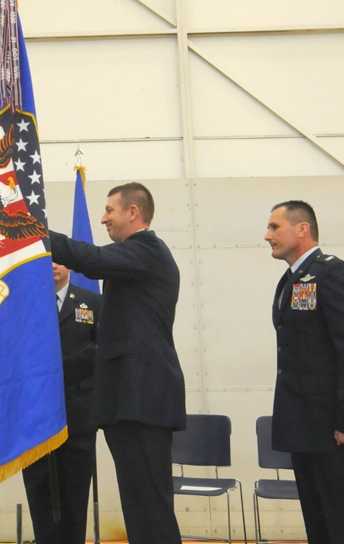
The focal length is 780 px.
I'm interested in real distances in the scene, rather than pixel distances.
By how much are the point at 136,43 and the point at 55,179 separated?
1.61 meters

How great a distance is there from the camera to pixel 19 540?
5.53 meters

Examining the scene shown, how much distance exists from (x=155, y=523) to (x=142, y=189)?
4.04 ft

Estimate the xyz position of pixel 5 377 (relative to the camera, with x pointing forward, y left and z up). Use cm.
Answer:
(301, 63, -39)

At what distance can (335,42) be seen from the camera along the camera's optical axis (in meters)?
7.64

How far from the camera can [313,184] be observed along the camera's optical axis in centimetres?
731

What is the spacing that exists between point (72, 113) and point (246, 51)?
183cm

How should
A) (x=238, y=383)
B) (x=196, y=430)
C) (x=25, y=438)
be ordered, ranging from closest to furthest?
(x=25, y=438) → (x=196, y=430) → (x=238, y=383)

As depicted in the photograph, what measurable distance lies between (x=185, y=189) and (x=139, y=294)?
4.21m

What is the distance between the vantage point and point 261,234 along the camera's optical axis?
284 inches

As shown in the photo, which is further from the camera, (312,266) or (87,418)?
(87,418)

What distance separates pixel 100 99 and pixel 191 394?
9.28ft

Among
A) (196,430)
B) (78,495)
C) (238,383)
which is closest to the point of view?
(78,495)

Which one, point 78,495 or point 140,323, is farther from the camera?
point 78,495

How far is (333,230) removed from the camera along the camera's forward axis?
23.9 ft

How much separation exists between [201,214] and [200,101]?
45.6 inches

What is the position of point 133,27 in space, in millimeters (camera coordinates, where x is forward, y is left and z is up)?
(7496, 364, 2409)

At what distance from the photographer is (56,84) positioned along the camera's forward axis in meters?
7.35

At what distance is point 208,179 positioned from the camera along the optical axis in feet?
23.8

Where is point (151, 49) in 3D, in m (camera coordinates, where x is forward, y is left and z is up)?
(7.52, 0.20, 2.19)

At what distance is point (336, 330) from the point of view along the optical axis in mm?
3152

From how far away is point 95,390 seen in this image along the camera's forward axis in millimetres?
3071
